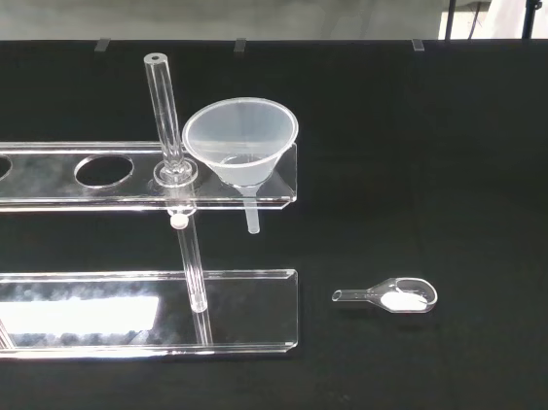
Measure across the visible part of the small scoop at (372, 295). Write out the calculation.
Real size: about 10.7 cm
Endpoints: (332, 295), (437, 295)
Apparent size = 437 - 332 = 105 px
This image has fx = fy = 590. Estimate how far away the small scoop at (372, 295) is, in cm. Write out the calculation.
Depth = focal length * real size / apparent size = 590 * 10.7 / 105 = 60.1 cm
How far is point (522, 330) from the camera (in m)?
0.59
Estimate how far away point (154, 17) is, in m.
1.42
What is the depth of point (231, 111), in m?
0.49
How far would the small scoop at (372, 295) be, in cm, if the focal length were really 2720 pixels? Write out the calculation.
Depth = focal length * real size / apparent size = 2720 * 10.7 / 105 = 277.2 cm
